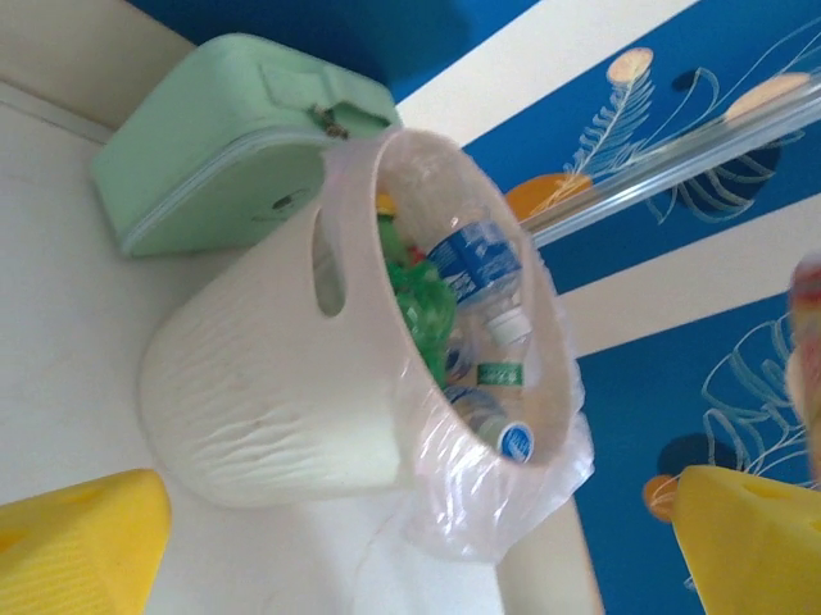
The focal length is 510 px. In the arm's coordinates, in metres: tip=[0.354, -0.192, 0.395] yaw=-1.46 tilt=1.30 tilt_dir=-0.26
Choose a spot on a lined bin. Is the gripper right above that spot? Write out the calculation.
Lined bin: at (257, 410)
Spot straight below the gripper: left of the image
Gap right in the image: about 0.101 m
Gap up in the image: about 0.124 m
Image right, in the arm's axes = (cos(yaw), sin(yaw)) = (cos(-1.46), sin(-1.46)) = (0.111, -0.994)
Image up, in the arm's axes = (-sin(yaw), cos(yaw)) = (0.994, 0.111)
Move = gap right * image right + gap up * image up = 0.101 * (0.111, -0.994) + 0.124 * (0.994, 0.111) = (0.134, -0.087) m
Goal = tip + move = (0.354, -0.192) + (0.134, -0.087) = (0.488, -0.279) m
Length of the move = sqrt(0.134^2 + (-0.087)^2) = 0.160 m
Lined up (within 0.02 m)? 0.160 >= 0.02, so no
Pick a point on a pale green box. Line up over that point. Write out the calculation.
Pale green box: at (220, 141)
Spot straight below the gripper: left of the image
Gap right in the image: about 0.004 m
Gap up in the image: about 0.292 m
Image right, in the arm's axes = (cos(yaw), sin(yaw)) = (cos(-1.46), sin(-1.46)) = (0.111, -0.994)
Image up, in the arm's axes = (-sin(yaw), cos(yaw)) = (0.994, 0.111)
Move = gap right * image right + gap up * image up = 0.004 * (0.111, -0.994) + 0.292 * (0.994, 0.111) = (0.291, 0.028) m
Goal = tip + move = (0.354, -0.192) + (0.291, 0.028) = (0.645, -0.164) m
Length of the move = sqrt(0.291^2 + 0.028^2) = 0.292 m
Lined up to begin with (within 0.02 m)? 0.292 >= 0.02, so no
